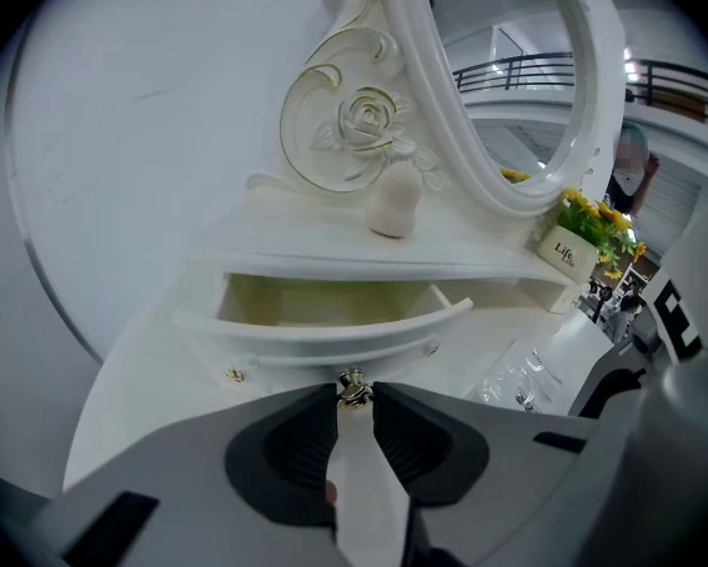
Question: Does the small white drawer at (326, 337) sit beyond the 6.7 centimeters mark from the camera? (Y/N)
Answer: Y

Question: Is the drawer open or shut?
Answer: The drawer is pulled open.

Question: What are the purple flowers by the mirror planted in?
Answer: They're yellow, in a white pot.

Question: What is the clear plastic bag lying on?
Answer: It's lying on the white tabletop, to the right of the drawer.

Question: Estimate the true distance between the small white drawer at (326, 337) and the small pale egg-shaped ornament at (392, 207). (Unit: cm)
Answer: Somewhere around 10.3 centimeters.

